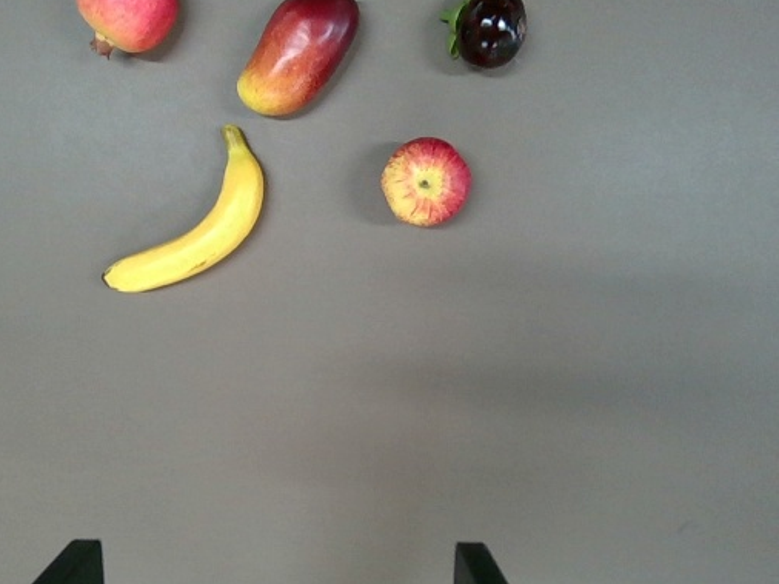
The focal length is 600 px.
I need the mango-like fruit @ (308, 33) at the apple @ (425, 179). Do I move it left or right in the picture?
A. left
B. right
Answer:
B. right
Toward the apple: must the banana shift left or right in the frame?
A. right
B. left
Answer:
A. right
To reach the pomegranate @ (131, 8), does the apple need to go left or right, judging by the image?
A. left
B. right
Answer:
A. left
